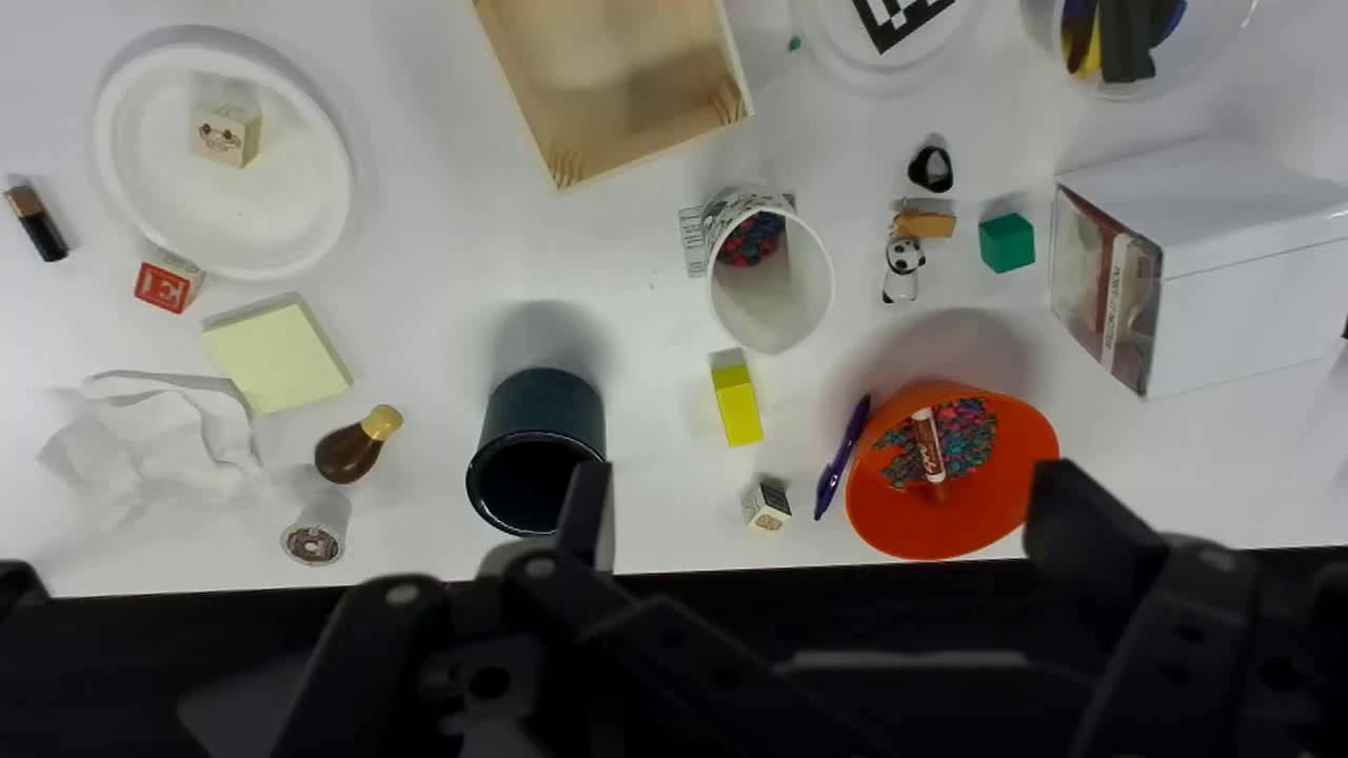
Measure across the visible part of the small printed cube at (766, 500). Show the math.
Real size ~ 4.8 cm
Endpoints: (766, 477), (766, 532)
Size in the image = 532 - 477 = 55 px
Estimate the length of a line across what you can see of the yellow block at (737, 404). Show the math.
Real size ~ 6.6 cm
Endpoints: (728, 367), (747, 443)
Size in the image = sqrt((747 - 728)**2 + (443 - 367)**2) = 78 px
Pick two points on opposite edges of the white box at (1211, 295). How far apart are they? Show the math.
Real size ~ 17.0 cm
Endpoints: (1175, 145), (1232, 378)
Size in the image = sqrt((1232 - 1175)**2 + (378 - 145)**2) = 240 px
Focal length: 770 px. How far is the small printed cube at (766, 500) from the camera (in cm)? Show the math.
Depth = focal length * real size / size in the image = 770 * 4.8 / 55 = 67.2 cm
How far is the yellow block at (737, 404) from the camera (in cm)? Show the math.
Depth = focal length * real size / size in the image = 770 * 6.6 / 78 = 65.2 cm
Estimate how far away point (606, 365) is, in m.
0.612
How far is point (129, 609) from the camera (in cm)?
171.3
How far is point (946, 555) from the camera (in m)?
0.673
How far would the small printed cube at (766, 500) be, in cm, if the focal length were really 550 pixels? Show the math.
Depth = focal length * real size / size in the image = 550 * 4.8 / 55 = 48.0 cm
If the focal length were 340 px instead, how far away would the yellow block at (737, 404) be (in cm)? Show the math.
Depth = focal length * real size / size in the image = 340 * 6.6 / 78 = 28.8 cm
